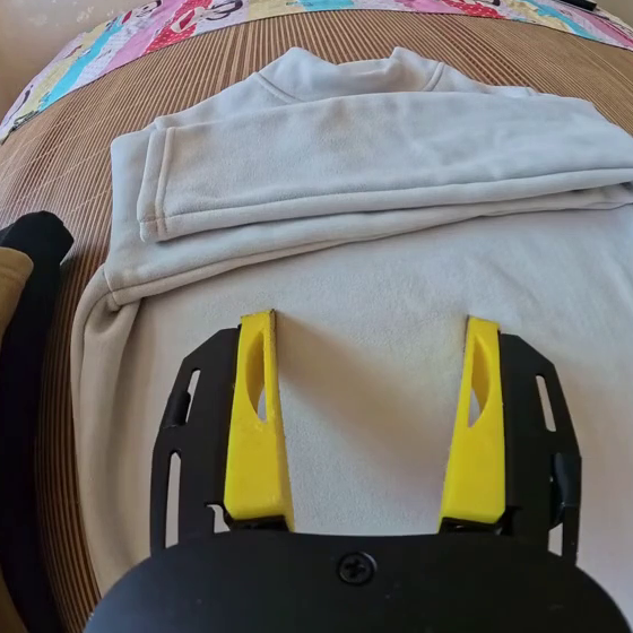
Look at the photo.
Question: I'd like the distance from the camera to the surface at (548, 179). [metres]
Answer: Estimated at 0.201 m.

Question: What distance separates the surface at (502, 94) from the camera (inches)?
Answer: The camera is 11.9 in from the surface at (502, 94).

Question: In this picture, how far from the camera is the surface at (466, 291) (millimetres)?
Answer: Looks like 204 mm.

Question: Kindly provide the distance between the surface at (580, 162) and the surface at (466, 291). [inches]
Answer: About 6.8 in apart.

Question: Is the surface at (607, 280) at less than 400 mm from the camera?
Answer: yes

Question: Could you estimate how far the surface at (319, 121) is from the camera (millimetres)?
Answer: Depth: 270 mm.

